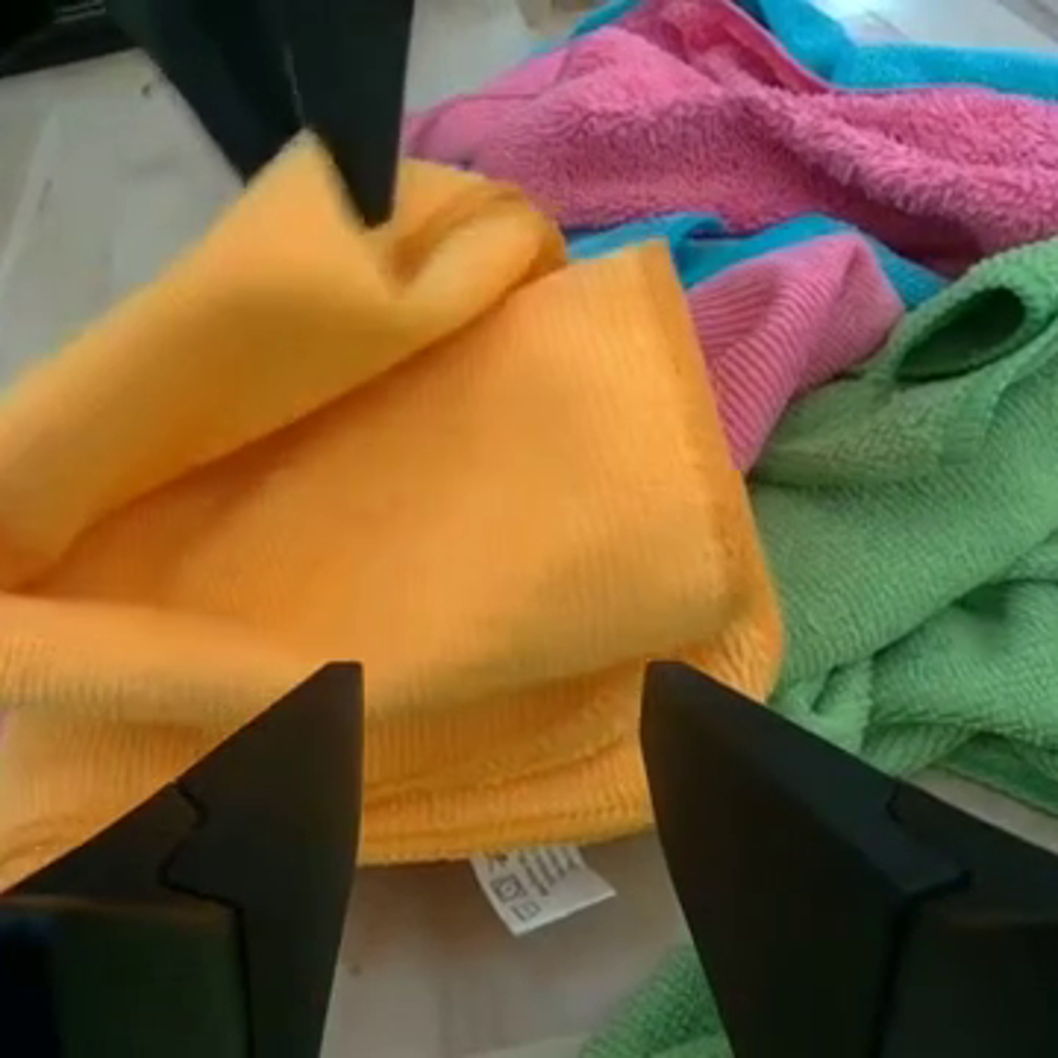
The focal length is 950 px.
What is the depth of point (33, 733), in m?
0.178
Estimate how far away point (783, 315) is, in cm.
18.7
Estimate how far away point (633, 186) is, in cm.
27.5
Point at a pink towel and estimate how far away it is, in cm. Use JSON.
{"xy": [665, 119], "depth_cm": 26.9}
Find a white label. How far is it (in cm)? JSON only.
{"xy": [542, 883], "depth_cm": 18.7}
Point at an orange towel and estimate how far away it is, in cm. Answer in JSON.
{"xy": [365, 454], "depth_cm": 16.9}
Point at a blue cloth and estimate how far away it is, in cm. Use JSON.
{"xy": [706, 248], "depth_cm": 24.2}
